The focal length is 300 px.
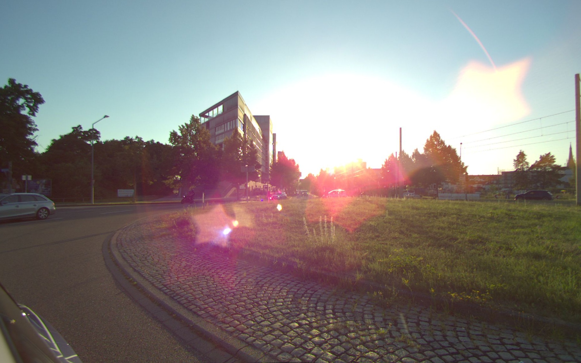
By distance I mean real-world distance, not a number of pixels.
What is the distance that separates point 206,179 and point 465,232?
43.0 m

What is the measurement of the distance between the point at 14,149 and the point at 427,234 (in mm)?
47419

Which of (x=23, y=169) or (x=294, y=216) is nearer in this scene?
(x=294, y=216)

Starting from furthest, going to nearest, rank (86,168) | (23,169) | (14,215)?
(86,168)
(23,169)
(14,215)

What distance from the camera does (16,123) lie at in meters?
37.9

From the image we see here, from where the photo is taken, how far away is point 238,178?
51.6 m

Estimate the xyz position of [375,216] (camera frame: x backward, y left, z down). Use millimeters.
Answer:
(-11874, -3502, 1365)

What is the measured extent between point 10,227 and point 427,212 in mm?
17529

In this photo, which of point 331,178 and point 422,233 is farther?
point 331,178

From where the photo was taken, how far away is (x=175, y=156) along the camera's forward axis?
4531 cm

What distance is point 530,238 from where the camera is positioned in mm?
6523

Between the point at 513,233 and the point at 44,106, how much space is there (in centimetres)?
5195

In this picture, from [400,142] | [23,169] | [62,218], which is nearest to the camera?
[62,218]

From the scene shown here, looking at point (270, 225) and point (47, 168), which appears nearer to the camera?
point (270, 225)

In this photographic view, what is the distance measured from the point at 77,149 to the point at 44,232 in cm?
5884

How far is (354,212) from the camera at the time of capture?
12849 mm

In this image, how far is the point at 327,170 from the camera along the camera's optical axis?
79911 millimetres

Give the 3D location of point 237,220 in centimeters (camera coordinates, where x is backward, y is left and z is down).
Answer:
(-1136, 184, 145)

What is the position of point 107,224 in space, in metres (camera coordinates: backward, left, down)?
(-13.07, 7.71, 1.87)

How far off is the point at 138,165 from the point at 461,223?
130ft

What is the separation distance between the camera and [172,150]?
47541 mm

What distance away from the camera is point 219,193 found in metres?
75.6

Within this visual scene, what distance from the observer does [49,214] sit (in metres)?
16.1
